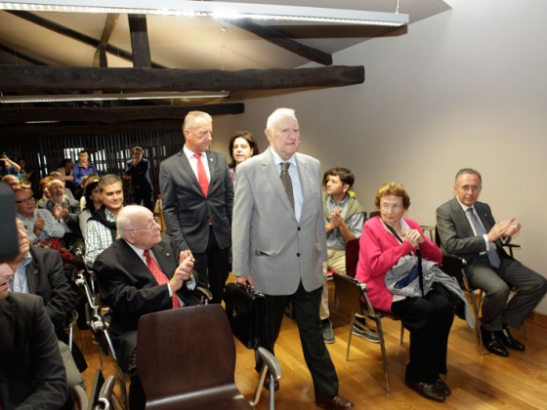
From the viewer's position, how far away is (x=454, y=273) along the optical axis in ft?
10.7

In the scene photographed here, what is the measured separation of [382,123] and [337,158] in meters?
1.10

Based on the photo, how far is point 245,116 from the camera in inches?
360

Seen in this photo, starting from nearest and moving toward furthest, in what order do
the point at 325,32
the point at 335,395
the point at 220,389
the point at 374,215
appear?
the point at 220,389 < the point at 335,395 < the point at 374,215 < the point at 325,32

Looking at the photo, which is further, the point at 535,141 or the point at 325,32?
the point at 325,32

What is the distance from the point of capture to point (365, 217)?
400 cm

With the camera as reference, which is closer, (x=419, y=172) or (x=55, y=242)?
(x=55, y=242)

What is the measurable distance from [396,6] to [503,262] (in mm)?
2573

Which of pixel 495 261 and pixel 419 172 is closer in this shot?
pixel 495 261

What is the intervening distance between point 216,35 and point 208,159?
343cm

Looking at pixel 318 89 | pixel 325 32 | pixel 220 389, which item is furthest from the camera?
pixel 318 89

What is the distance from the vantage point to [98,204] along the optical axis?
393 centimetres

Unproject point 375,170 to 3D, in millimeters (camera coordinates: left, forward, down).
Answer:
(-1285, 5495, -437)

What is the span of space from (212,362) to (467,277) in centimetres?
226

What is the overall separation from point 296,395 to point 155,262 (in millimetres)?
1221

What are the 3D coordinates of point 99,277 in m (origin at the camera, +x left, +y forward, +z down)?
(0.90, 2.24, 0.38)

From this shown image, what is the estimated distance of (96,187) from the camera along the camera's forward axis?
389 cm

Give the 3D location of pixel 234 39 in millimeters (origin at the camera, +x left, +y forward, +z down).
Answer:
(534, 5993, -2286)

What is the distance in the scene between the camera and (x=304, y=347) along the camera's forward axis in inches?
98.8

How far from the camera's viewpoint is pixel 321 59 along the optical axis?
5959 mm

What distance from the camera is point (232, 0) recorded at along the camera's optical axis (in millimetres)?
5193

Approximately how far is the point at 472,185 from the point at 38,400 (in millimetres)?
3093

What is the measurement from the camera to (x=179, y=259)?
8.39 ft
